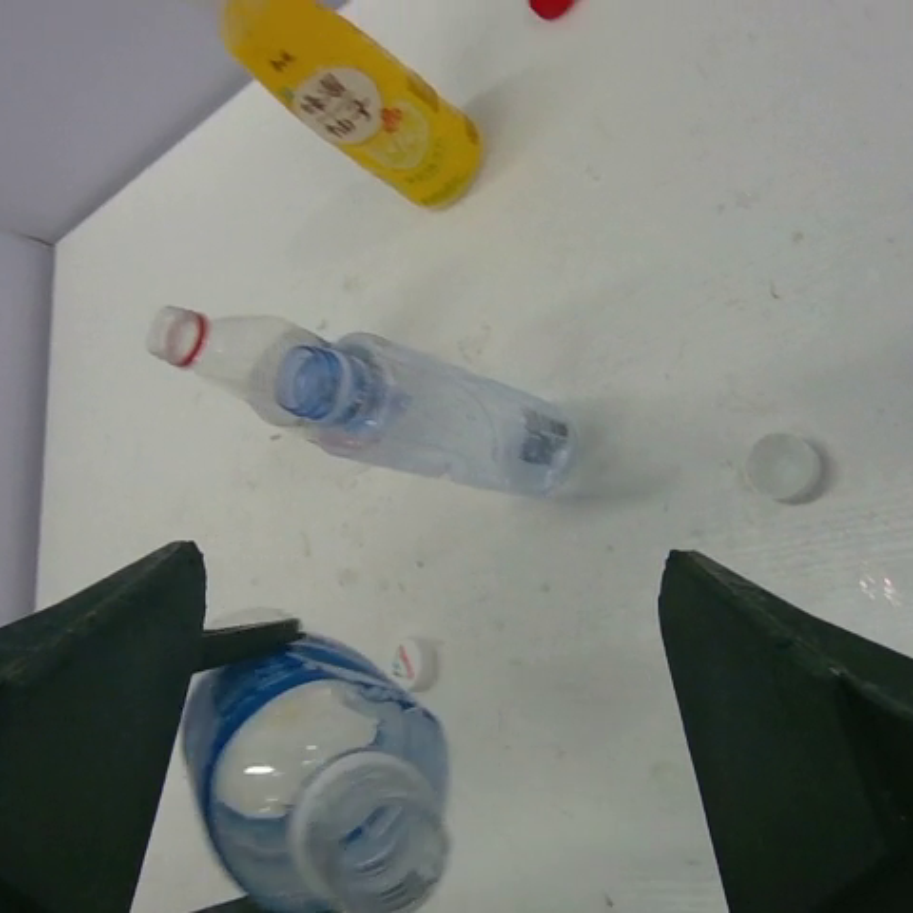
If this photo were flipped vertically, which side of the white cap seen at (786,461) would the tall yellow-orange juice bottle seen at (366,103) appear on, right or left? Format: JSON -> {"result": "left"}
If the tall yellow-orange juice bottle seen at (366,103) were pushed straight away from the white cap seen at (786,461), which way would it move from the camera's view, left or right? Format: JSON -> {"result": "left"}
